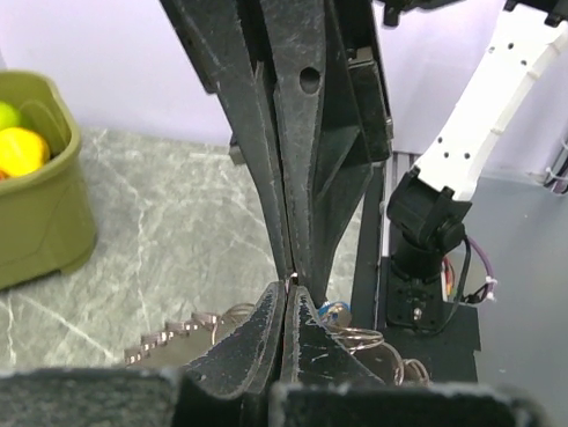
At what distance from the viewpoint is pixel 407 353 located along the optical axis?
50.4cm

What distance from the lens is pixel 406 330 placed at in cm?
52.7

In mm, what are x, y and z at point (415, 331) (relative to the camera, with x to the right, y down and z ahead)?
(158, 141, 525)

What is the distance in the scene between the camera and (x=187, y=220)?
0.674 m

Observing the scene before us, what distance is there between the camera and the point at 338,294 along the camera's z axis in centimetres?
57.4

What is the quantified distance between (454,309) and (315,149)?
46.1 centimetres

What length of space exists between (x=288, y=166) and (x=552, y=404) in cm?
47.2

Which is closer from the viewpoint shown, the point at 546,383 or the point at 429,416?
the point at 429,416

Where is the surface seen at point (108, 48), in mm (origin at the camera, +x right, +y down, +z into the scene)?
(-301, -283, 809)

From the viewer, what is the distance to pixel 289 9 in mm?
146

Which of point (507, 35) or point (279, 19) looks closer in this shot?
point (279, 19)

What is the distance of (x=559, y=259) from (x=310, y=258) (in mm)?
612

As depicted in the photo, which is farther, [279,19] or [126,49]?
[126,49]

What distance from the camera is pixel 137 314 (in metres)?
0.543

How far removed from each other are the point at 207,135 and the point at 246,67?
2.446ft

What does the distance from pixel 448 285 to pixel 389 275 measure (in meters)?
0.083

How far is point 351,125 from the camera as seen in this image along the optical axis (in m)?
0.187

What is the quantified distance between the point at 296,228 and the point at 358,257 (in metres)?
0.480

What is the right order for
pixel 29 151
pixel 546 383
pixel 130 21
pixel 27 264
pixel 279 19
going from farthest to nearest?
1. pixel 130 21
2. pixel 29 151
3. pixel 27 264
4. pixel 546 383
5. pixel 279 19

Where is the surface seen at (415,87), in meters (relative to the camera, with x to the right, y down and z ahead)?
(0.217, -0.206, 0.743)

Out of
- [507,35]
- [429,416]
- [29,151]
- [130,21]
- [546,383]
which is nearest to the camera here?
[429,416]

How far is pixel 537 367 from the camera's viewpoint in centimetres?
49.2

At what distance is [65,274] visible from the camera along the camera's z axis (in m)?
0.587
